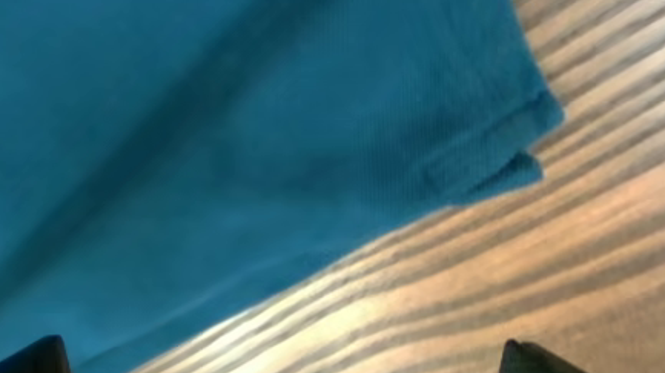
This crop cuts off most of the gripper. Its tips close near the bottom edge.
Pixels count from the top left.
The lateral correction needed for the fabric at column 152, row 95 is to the left.
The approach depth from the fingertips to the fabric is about 0.075 meters.
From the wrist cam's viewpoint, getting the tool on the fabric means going up.
